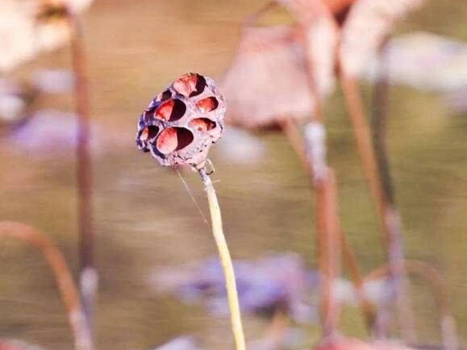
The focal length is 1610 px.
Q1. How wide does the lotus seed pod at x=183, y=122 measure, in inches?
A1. I'd say 2.6 in.

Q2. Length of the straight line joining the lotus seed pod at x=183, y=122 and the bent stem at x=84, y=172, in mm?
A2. About 500 mm, straight-line.

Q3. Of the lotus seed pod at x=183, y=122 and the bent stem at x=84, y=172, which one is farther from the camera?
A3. the bent stem

